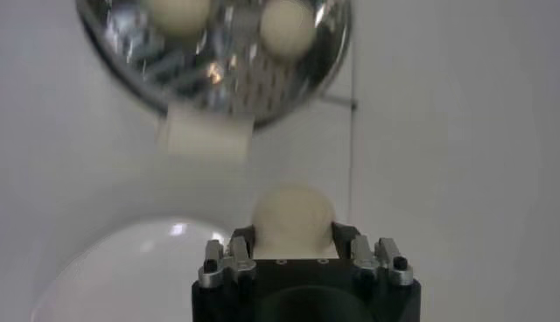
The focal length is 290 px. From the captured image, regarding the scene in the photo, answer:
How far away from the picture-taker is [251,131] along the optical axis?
0.304m

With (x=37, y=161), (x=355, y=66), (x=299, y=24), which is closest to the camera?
(x=299, y=24)

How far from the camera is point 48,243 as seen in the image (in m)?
0.377

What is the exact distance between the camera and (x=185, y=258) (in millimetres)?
440

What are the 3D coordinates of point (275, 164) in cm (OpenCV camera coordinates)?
(-1.3, -0.4, 52.7)

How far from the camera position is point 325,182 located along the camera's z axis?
0.571 meters

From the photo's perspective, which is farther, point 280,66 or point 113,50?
point 280,66

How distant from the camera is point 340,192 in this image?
583 millimetres

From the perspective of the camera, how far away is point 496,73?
0.380m

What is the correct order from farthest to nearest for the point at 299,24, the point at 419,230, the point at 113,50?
the point at 419,230
the point at 299,24
the point at 113,50

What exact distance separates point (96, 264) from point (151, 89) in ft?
0.829

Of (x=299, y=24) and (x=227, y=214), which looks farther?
(x=227, y=214)

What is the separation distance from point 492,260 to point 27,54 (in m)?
0.665

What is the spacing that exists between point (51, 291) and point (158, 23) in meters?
0.353

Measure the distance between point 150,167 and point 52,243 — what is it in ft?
0.511

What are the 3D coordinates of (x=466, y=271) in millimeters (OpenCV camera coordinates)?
(250, 142, 386)

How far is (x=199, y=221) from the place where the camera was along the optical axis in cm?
43.7

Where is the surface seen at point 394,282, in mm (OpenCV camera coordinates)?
(58, 60, 149)

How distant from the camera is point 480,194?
15.00 inches

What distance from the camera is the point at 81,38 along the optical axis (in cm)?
41.2

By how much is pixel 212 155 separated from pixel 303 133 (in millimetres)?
292

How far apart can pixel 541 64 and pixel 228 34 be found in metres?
0.376

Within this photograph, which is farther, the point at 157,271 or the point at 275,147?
the point at 275,147
